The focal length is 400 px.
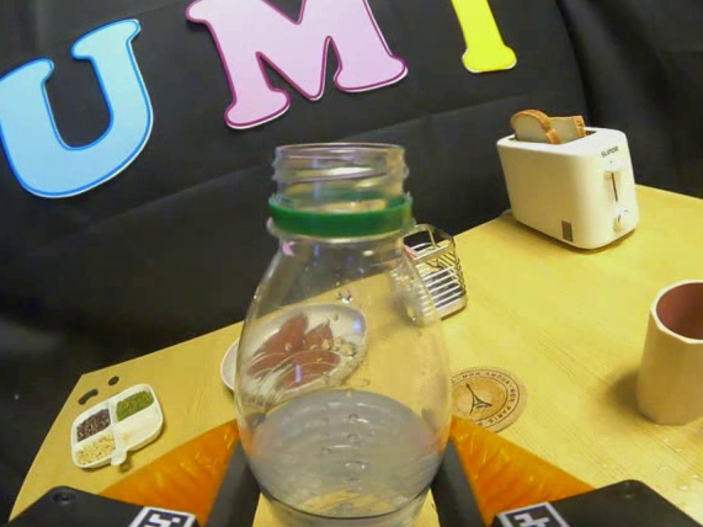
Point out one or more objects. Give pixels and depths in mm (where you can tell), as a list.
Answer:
- divided tray [116,425]: 404 mm
- table [600,324]: 350 mm
- coaster [489,397]: 316 mm
- toaster [570,184]: 453 mm
- cup [692,350]
- plate [232,367]

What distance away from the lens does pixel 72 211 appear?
537 mm

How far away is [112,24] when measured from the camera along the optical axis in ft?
1.525

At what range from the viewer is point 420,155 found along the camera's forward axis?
70.0 centimetres

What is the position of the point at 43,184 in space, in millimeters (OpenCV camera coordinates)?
(-503, -145, 505)

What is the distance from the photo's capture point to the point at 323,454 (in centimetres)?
9.0

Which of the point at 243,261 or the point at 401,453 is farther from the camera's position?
the point at 243,261

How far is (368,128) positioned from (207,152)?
0.275 metres

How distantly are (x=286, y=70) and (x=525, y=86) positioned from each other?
1.738ft

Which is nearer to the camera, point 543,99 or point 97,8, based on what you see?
point 97,8

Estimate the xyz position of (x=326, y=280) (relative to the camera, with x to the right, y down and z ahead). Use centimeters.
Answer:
(-0.5, 0.4, 8.9)

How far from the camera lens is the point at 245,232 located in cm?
63.9

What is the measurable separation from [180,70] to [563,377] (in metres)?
0.693

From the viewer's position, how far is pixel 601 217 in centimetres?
44.7

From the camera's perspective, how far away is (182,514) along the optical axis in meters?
0.070

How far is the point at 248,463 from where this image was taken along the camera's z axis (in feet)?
0.345

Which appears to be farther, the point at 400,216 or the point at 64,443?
the point at 64,443

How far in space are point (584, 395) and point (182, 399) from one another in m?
0.464
